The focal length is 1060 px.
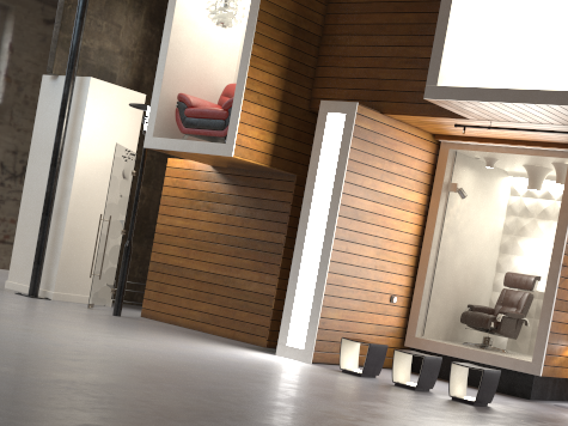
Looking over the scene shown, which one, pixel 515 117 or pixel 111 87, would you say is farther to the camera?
pixel 111 87

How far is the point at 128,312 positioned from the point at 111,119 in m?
2.83

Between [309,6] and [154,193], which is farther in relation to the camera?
[154,193]

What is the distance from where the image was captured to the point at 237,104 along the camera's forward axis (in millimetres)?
12762

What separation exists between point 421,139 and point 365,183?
1.21 m

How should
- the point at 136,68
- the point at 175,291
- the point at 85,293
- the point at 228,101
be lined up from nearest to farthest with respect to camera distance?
the point at 228,101, the point at 175,291, the point at 85,293, the point at 136,68

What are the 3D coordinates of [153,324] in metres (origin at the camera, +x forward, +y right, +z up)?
(14.06, -1.71, -1.48)

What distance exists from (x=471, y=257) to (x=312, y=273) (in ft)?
9.29

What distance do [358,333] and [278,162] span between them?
91.9 inches

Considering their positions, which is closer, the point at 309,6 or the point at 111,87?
the point at 309,6

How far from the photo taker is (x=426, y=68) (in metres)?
12.4

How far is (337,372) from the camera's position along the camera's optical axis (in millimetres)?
11734

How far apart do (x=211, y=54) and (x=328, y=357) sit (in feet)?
14.5

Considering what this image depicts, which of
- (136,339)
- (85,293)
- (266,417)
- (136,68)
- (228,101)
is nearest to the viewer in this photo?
(266,417)

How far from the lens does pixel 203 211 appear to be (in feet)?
47.9

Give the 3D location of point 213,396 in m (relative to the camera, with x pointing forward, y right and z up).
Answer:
(8.04, -0.54, -1.39)

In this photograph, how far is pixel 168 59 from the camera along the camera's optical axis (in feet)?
45.1

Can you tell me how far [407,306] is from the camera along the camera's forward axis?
13565 mm

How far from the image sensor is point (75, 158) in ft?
50.8

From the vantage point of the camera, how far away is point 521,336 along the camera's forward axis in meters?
14.3

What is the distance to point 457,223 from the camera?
13891 mm

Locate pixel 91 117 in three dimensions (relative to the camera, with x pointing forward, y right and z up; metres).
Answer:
(15.61, -2.72, 1.33)

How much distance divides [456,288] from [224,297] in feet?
10.1
